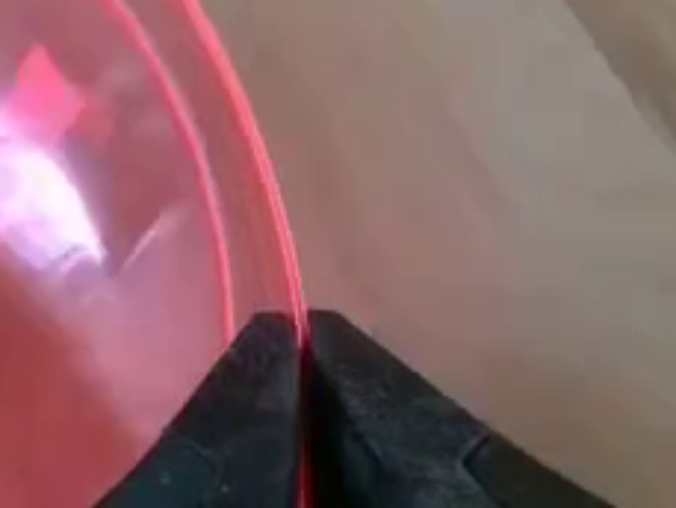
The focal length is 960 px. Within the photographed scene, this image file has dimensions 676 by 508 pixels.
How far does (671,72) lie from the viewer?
127 mm

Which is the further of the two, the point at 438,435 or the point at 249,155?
the point at 249,155

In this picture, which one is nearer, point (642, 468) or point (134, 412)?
point (642, 468)

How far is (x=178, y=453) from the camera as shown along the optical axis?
2.82 inches

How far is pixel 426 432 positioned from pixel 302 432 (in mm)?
14

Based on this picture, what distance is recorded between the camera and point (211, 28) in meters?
0.16

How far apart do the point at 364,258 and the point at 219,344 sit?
2.6 centimetres

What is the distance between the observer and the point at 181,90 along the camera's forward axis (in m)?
0.15

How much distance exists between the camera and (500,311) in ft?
0.43

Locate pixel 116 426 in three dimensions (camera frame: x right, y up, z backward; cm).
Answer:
(-3.5, -2.7, -14.9)

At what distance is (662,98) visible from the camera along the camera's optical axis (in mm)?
127

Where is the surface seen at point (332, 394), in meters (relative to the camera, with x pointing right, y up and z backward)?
(-0.001, -0.012, -0.085)

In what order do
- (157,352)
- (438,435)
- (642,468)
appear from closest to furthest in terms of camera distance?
(438,435) < (642,468) < (157,352)

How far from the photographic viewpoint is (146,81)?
15.5cm

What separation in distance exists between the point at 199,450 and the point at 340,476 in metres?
0.01

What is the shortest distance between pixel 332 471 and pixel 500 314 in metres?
0.05

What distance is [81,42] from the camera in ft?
0.52

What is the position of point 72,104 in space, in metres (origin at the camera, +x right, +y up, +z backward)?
(-0.046, 0.025, -0.158)

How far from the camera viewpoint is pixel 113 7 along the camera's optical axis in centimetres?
16.0

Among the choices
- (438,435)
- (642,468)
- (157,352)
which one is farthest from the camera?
(157,352)

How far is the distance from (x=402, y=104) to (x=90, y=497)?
0.257ft
